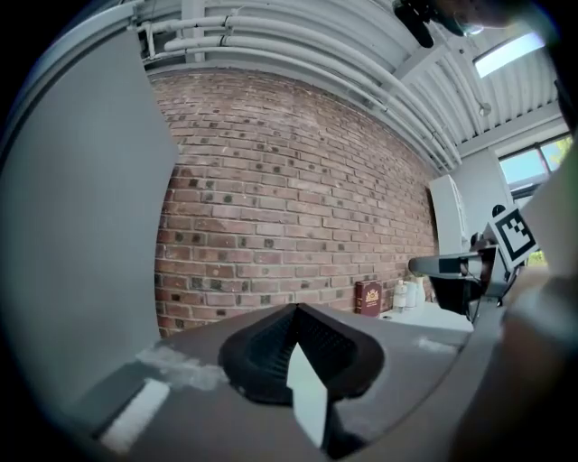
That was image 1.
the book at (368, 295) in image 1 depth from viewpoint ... 61.8 centimeters
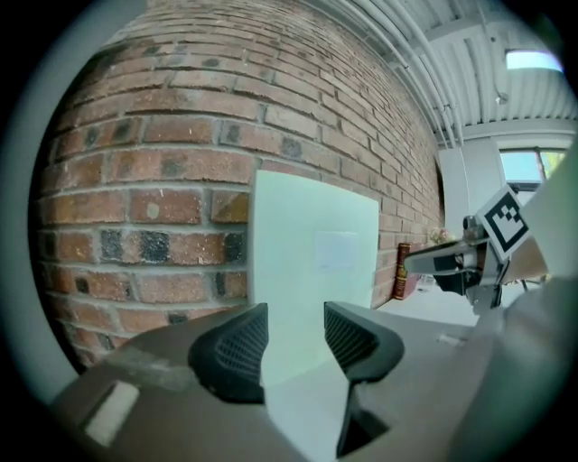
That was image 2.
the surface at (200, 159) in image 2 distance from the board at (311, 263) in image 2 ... 21.1 centimeters
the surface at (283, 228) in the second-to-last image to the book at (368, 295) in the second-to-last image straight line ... 55.6 centimeters
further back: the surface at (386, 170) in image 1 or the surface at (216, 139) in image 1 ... The surface at (386, 170) in image 1
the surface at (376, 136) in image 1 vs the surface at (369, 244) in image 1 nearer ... The surface at (369, 244) in image 1
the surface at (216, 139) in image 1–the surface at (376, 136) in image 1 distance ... 124.3 centimeters
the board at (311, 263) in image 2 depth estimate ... 17.0 centimeters
